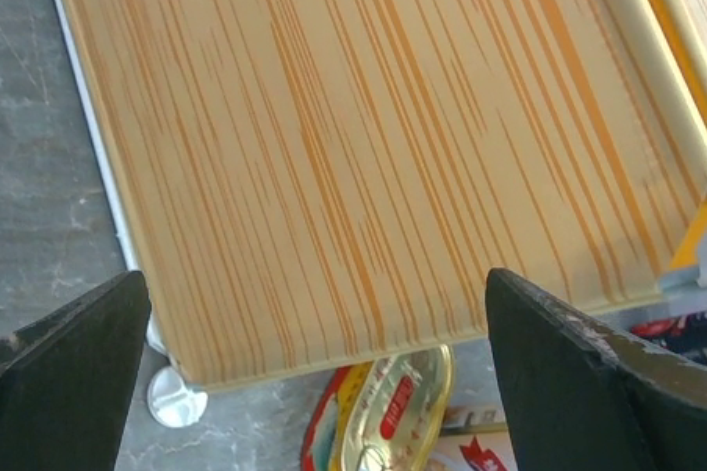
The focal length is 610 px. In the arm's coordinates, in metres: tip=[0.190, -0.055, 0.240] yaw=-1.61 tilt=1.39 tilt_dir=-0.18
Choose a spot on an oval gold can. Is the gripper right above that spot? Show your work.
Oval gold can: at (387, 438)
Where the gripper would land: (39, 391)
Offset right in the picture ~ 0.213 m
Offset up in the picture ~ -0.016 m
Picture right, in the arm's axes = (cos(yaw), sin(yaw)) = (cos(-1.61), sin(-1.61)) = (-0.039, -0.999)
Picture up, in the arm's axes = (-sin(yaw), cos(yaw)) = (0.999, -0.039)
Move = offset right * picture right + offset up * picture up = 0.213 * (-0.039, -0.999) + (-0.016) * (0.999, -0.039) = (-0.024, -0.212) m
Goal = tip + move = (0.190, -0.055) + (-0.024, -0.212) = (0.166, -0.267) m
Distance to move = sqrt((-0.024)**2 + (-0.212)**2) = 0.213 m
Lined up (within 0.02 m)? 0.213 >= 0.02, so no
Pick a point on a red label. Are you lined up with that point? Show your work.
Red label: at (404, 390)
Where the gripper would land: (39, 391)
Offset right in the picture ~ 0.231 m
Offset up in the picture ~ 0.017 m
Picture right, in the arm's axes = (cos(yaw), sin(yaw)) = (cos(-1.61), sin(-1.61)) = (-0.039, -0.999)
Picture up, in the arm's axes = (-sin(yaw), cos(yaw)) = (0.999, -0.039)
Move = offset right * picture right + offset up * picture up = 0.231 * (-0.039, -0.999) + 0.017 * (0.999, -0.039) = (0.008, -0.231) m
Goal = tip + move = (0.190, -0.055) + (0.008, -0.231) = (0.198, -0.286) m
Distance to move = sqrt(0.008**2 + (-0.231)**2) = 0.231 m
Lined up (within 0.02 m)? 0.231 >= 0.02, so no
